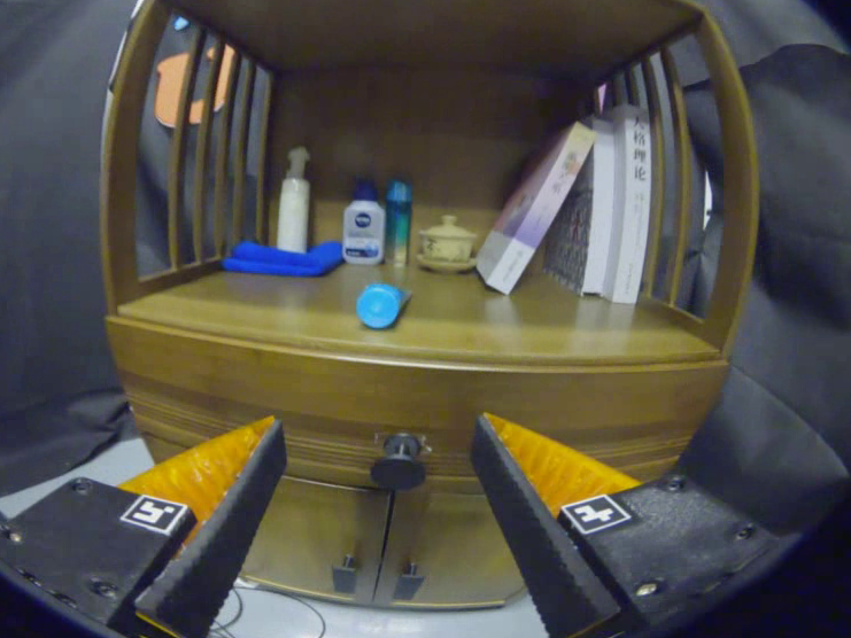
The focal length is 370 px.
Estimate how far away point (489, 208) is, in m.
0.552
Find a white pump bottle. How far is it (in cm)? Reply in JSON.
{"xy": [294, 201], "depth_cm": 54.4}
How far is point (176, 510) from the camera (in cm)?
6.3
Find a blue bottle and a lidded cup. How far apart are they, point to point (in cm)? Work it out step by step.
Blue bottle: pixel (381, 304), depth ≈ 27.0 cm
Lidded cup: pixel (448, 242), depth ≈ 49.2 cm
Gap across the image ≈ 11.7 cm
Depth gap = 49.2 - 27.0 = 22.2 cm
Straight-line distance = √(gap across the image² + depth gap²) = √(11.7² + 22.2²) = 25.1 cm
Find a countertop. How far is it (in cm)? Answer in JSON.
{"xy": [558, 319], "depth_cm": 31.7}
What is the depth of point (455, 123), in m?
0.529
